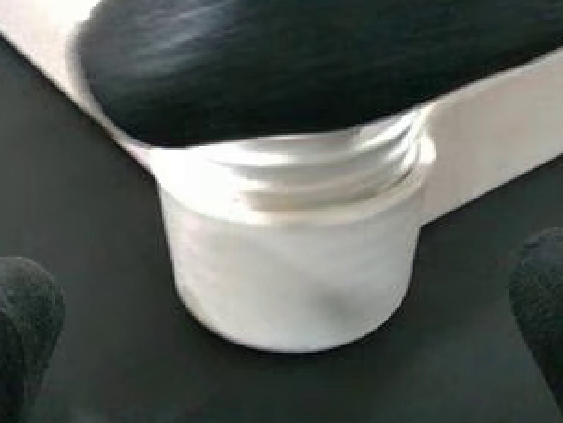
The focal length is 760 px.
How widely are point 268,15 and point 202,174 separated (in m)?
0.079

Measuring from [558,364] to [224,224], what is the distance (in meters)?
0.065

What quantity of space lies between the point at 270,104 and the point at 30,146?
0.628ft

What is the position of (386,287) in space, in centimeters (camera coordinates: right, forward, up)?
(2.1, 15.5, -1.5)

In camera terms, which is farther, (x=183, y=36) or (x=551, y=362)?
(x=551, y=362)

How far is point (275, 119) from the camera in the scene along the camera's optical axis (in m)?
0.063

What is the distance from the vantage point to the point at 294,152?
12.6cm

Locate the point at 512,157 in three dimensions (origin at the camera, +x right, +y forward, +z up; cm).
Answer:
(6.2, 20.6, 1.5)

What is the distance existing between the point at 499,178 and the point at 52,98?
0.153 metres

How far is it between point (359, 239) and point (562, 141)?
0.107 meters

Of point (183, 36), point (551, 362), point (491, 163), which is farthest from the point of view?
point (491, 163)

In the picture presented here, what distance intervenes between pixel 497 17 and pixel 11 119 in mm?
217

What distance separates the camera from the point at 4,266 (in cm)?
9.2

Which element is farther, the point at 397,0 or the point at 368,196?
the point at 368,196

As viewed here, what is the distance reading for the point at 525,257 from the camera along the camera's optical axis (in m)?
0.102

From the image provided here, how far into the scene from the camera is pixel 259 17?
5.7 cm

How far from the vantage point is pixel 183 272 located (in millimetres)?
157

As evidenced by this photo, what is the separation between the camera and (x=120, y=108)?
2.42 inches

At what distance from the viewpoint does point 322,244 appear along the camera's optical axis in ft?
0.453

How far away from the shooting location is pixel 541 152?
0.710 feet

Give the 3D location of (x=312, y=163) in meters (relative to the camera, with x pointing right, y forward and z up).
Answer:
(0.005, 0.128, 0.008)

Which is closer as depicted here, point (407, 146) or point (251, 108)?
point (251, 108)

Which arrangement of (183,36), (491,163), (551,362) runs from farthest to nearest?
1. (491,163)
2. (551,362)
3. (183,36)
